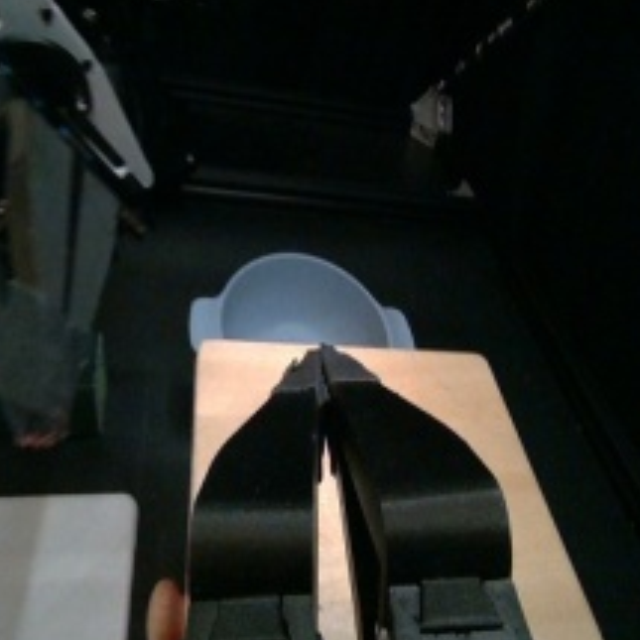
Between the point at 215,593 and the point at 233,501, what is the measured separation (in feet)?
0.035

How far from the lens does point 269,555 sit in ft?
0.234

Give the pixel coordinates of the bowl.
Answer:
(314, 305)

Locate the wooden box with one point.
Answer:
[468,403]

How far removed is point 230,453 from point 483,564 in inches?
1.77

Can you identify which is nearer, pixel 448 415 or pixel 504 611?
pixel 504 611

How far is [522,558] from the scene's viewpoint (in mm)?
206

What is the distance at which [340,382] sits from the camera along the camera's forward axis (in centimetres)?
11.5

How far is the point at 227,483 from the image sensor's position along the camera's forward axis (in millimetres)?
78

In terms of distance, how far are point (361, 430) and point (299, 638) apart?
0.034 m

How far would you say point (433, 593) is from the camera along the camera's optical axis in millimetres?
72

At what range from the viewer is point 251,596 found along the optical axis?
7.2 centimetres

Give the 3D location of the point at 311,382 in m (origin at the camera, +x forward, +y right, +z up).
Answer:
(0.114, -0.002, -0.011)

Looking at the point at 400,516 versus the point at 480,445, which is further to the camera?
the point at 480,445

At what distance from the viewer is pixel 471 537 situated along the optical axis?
0.073m

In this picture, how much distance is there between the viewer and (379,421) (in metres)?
0.097

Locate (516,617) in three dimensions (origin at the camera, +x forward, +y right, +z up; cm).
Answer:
(7.1, 2.9, -3.3)

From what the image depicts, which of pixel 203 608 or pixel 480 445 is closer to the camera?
pixel 203 608
